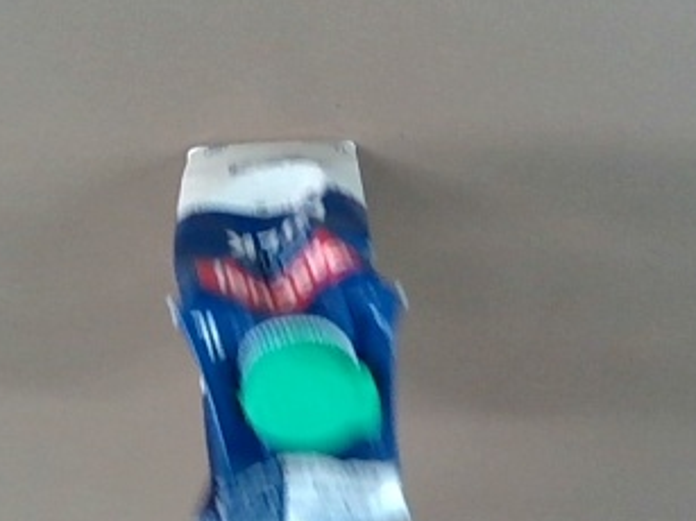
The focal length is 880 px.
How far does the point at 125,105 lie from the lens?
38.9 cm

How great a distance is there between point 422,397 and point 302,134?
0.146m

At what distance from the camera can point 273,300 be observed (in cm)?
23.6

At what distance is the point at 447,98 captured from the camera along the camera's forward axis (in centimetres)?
39.5

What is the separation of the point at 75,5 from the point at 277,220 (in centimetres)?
16.9

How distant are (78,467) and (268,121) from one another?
0.207 metres

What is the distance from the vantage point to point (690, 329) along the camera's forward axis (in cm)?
43.9

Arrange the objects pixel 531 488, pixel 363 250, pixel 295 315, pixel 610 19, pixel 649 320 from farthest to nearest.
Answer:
pixel 531 488
pixel 649 320
pixel 610 19
pixel 363 250
pixel 295 315

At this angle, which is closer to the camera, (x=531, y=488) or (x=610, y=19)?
(x=610, y=19)

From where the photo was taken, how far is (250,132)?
39.5cm

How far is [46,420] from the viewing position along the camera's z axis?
0.438 meters

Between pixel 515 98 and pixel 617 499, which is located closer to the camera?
pixel 515 98

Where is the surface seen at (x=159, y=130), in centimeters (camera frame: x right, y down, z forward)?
(-8.3, -5.7, 39.3)

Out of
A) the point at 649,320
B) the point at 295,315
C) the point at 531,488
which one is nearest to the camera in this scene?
the point at 295,315

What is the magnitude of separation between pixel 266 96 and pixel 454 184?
0.094m

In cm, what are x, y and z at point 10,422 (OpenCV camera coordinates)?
(-17.2, 8.3, 43.8)

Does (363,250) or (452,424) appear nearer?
(363,250)

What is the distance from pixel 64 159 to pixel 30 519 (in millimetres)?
200

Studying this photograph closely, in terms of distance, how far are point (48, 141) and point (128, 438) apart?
15.4 centimetres

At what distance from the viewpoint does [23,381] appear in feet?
1.411

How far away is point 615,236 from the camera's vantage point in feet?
1.381

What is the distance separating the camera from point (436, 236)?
1.365ft

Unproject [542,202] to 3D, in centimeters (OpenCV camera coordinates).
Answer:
(9.0, -2.6, 41.3)
